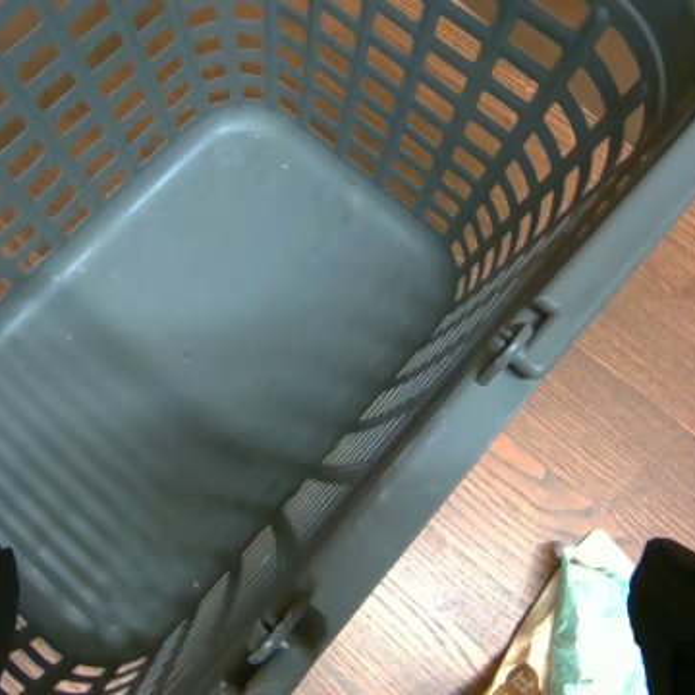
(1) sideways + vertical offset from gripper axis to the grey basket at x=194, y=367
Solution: 8.1 centimeters to the left, then 13.0 centimeters down
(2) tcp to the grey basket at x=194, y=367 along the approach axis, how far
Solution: 31.3 centimeters
